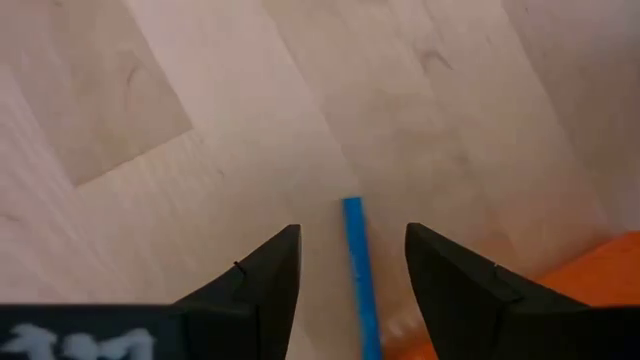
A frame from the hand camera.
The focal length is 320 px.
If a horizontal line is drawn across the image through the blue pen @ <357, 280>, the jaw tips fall above it.
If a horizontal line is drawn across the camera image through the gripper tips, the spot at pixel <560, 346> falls below it.
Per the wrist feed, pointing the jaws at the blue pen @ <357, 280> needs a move down.
